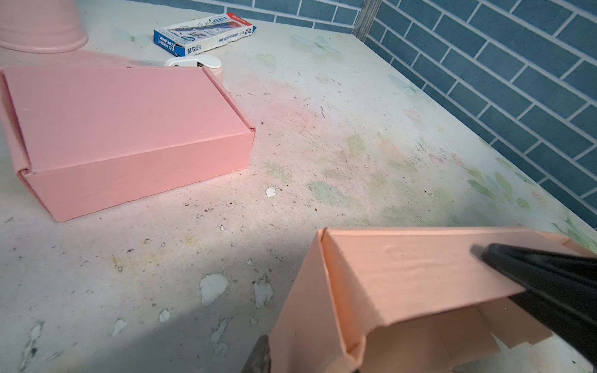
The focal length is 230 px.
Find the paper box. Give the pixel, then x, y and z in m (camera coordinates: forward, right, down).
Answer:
(421, 271), at (0.080, 0.044, 0.029)

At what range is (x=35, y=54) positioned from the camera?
0.832 ft

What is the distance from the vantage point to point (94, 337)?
121 millimetres

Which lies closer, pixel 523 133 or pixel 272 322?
pixel 272 322

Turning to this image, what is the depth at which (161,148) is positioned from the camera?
0.552ft

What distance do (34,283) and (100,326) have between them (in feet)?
0.15

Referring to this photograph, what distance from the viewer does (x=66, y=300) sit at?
0.13 meters

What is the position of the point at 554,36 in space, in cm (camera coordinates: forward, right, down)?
(48.0, 49.2, -26.8)

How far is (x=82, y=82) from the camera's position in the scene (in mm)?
184

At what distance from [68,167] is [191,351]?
12.6 cm

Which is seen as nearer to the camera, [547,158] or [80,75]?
[80,75]

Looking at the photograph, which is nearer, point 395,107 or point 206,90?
point 206,90

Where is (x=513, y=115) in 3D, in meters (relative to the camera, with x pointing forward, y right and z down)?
(0.542, 0.486, -0.146)

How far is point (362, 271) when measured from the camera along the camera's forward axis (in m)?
0.07

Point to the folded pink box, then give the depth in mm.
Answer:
(119, 128), 167 mm

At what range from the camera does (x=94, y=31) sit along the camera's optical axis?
1.025ft

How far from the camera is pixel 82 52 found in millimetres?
279

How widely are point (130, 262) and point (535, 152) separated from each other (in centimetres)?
75.1

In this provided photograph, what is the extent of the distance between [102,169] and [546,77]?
0.74 metres
